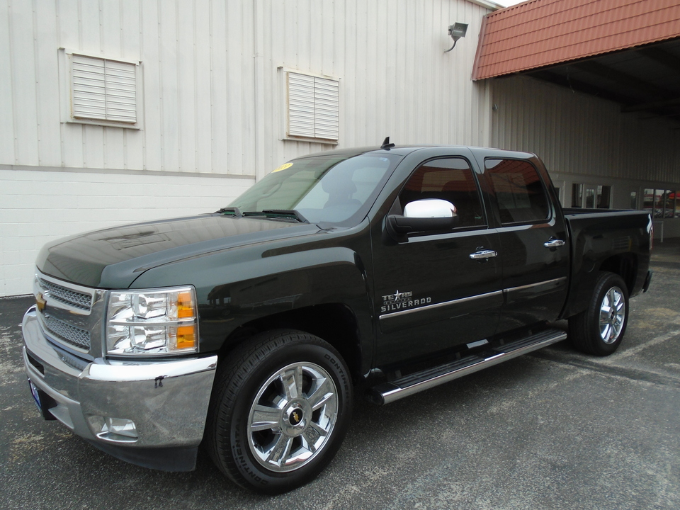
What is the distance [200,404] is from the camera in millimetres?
2217

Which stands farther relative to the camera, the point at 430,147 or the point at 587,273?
the point at 587,273

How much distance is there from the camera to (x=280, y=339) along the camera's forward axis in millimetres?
2479

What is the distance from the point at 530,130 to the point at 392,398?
14.3 meters

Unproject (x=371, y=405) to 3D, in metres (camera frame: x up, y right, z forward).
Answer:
(-1.08, 0.23, 3.65)

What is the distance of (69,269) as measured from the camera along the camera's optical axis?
2480 mm

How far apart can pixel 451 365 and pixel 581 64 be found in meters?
13.9

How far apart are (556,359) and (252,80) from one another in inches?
275

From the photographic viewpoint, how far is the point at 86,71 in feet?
24.5

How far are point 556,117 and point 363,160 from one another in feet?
49.3

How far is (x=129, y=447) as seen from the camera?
2213 mm

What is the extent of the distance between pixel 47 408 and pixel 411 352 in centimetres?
200

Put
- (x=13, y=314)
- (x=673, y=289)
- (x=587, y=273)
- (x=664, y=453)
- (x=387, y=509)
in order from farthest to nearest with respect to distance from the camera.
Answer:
(x=673, y=289) > (x=13, y=314) > (x=587, y=273) > (x=664, y=453) > (x=387, y=509)

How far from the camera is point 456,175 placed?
3.54 meters

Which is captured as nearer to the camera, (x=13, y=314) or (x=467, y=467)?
(x=467, y=467)

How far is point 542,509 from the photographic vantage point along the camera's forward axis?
2.40 meters

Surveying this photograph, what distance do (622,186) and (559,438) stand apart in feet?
64.9

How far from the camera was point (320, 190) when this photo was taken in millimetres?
3312

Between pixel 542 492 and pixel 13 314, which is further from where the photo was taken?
pixel 13 314

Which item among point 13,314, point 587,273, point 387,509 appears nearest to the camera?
point 387,509

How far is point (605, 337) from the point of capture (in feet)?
15.5

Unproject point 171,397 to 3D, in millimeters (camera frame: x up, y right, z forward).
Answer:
(-606, -717, 2154)

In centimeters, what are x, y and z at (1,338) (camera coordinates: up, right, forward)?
(-86, -352, 527)
